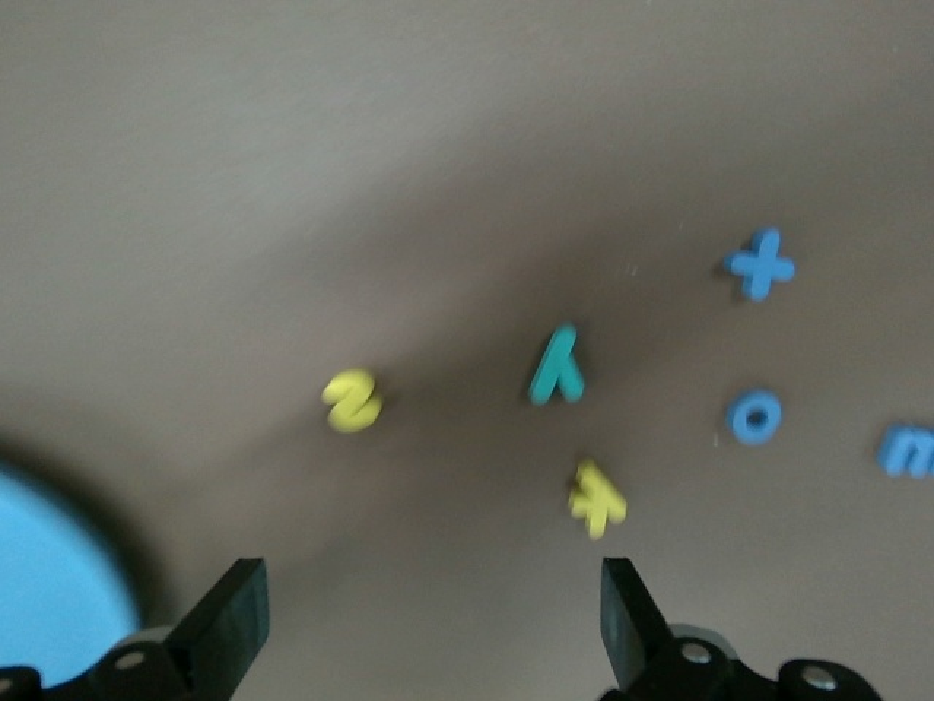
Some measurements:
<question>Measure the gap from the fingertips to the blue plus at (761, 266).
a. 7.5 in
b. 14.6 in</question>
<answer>a. 7.5 in</answer>
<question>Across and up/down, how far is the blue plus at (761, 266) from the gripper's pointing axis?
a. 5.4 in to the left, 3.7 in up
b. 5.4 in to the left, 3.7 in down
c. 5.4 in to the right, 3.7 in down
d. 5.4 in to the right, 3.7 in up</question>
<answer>d. 5.4 in to the right, 3.7 in up</answer>
